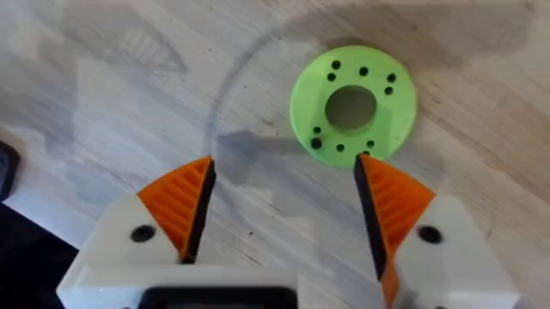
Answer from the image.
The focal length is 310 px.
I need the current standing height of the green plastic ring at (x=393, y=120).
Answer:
24 millimeters
